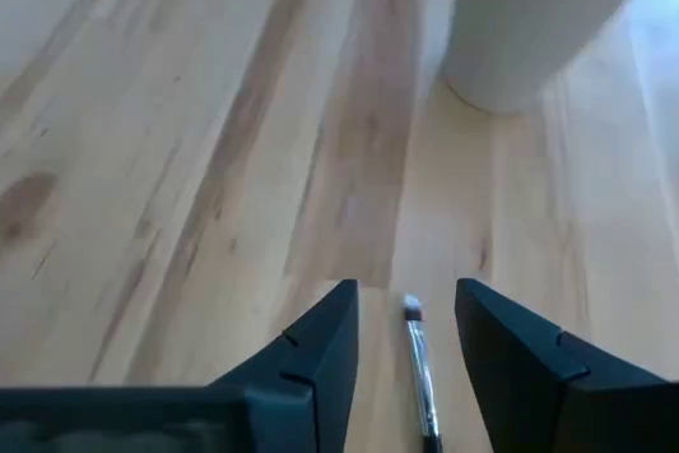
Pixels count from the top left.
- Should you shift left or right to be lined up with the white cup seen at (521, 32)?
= right
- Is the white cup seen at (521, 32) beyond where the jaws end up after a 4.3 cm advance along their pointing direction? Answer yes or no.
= yes
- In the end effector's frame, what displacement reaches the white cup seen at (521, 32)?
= right: 5.2 cm, then up: 7.0 cm, then forward: 9.7 cm
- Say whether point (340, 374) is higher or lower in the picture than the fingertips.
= lower
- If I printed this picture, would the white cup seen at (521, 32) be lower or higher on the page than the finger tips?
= higher
